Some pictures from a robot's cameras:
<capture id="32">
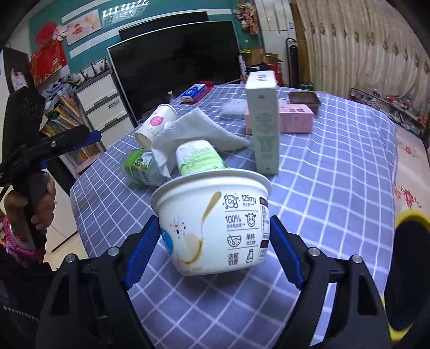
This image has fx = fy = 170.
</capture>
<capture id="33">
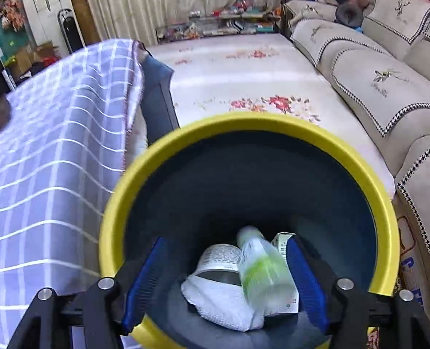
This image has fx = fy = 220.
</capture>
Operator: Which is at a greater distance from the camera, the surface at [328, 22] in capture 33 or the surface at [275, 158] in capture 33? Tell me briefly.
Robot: That would be the surface at [328, 22] in capture 33.
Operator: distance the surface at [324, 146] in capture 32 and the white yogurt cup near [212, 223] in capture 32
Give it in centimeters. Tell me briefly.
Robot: Roughly 23.6 cm in a straight line.
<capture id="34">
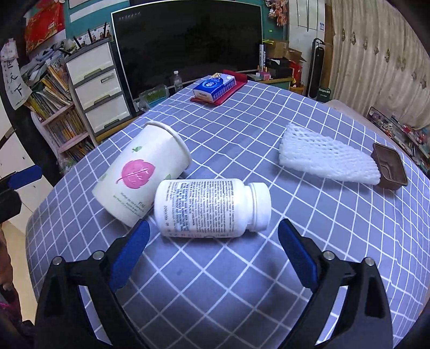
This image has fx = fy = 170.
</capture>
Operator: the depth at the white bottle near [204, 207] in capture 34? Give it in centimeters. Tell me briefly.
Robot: 10.9 cm or so.
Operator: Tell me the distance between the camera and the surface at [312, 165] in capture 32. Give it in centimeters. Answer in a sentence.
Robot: The camera is 20.0 cm from the surface at [312, 165] in capture 32.
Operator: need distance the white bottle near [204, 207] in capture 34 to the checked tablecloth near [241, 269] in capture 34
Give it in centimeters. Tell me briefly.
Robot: approx 6.1 cm
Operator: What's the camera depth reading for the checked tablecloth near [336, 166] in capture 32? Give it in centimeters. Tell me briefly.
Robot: 18.7 cm or so.
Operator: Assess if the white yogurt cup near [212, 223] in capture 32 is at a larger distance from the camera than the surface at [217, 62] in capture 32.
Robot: no
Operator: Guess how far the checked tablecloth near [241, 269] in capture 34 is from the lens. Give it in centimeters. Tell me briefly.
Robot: I'd estimate 11.6 cm.
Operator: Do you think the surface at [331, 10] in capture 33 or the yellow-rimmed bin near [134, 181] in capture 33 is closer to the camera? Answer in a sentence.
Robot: It looks like the yellow-rimmed bin near [134, 181] in capture 33 is nearer.
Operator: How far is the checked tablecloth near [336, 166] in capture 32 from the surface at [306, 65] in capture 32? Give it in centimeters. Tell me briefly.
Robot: About 274.4 cm.
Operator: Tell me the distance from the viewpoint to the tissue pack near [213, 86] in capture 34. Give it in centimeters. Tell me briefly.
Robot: I'd estimate 28.7 cm.
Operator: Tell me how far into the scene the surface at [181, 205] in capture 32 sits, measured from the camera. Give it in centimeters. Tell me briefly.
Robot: I'd estimate 9.0 cm.
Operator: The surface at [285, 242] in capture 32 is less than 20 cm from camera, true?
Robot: yes
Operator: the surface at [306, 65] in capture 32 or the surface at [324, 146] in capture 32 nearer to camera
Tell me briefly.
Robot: The surface at [324, 146] in capture 32 sits closer.
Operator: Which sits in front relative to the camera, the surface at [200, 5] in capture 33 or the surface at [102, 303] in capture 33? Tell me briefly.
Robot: The surface at [102, 303] in capture 33, I think.
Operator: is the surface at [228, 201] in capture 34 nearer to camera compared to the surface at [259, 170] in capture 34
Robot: yes
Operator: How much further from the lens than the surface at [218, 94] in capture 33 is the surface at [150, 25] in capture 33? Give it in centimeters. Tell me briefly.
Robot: About 96.3 cm.
